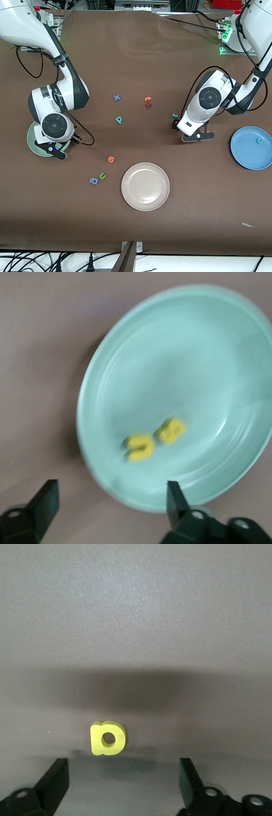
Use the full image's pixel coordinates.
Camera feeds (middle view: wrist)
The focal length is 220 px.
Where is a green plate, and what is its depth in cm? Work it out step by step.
Position in the image: (218, 357)
Opposite edges: (115, 497), (246, 299)
Span in the image = sqrt((246 - 115)^2 + (497 - 299)^2) = 237 px
Actual span ≈ 22.0 cm
Distance = focal length * actual span / span in the image = 220 * 22.0 / 237 = 20.4 cm
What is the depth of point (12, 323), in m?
0.160
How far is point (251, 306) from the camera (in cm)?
21.0
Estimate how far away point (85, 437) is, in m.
0.170
